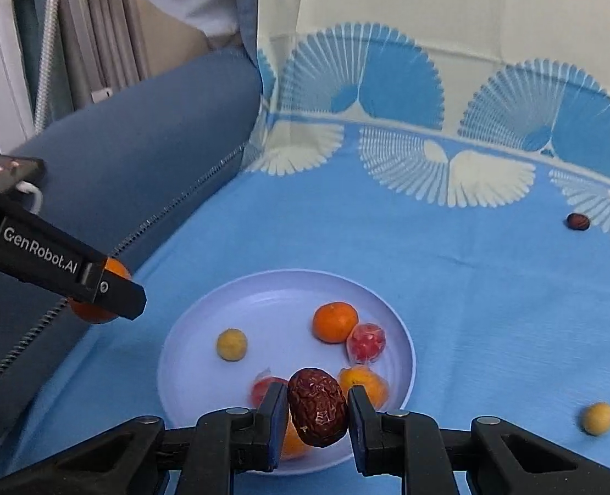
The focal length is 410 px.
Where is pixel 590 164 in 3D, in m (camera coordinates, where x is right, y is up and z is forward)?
(0.435, 0.143, 0.513)

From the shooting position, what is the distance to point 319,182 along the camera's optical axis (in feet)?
1.865

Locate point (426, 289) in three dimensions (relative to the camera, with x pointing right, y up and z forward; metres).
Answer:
(0.118, -0.039, 0.385)

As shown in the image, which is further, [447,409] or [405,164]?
[405,164]

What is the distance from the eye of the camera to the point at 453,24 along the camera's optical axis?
0.517 meters

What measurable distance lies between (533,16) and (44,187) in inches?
25.55

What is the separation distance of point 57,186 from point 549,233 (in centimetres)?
54.0

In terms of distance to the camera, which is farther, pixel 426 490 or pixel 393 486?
pixel 393 486

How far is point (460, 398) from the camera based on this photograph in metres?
0.283

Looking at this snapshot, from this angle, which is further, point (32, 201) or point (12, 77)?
point (12, 77)

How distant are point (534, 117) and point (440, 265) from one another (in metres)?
0.318

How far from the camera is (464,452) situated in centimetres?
8.2

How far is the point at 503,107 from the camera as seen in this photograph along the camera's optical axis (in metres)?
0.540

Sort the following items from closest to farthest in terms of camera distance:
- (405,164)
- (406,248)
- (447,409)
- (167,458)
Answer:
(167,458), (447,409), (406,248), (405,164)

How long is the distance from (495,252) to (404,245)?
0.103 meters

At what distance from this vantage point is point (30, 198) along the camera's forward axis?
303mm

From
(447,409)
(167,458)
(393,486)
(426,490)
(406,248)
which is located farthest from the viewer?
(406,248)

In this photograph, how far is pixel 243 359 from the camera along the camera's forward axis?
323 mm

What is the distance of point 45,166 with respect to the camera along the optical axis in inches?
12.48

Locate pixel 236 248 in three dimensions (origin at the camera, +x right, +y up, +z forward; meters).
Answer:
(-0.077, -0.001, 0.456)

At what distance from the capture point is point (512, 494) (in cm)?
5.3

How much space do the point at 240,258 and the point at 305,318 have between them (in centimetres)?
12.2

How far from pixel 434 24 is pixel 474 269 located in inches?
14.94
